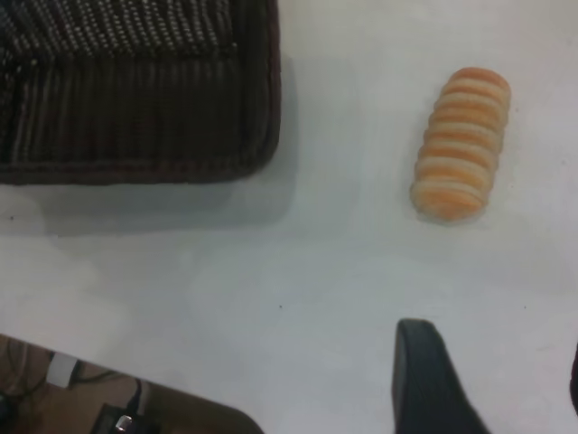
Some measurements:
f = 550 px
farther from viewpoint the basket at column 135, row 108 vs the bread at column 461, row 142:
The basket
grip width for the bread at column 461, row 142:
6.4 centimeters
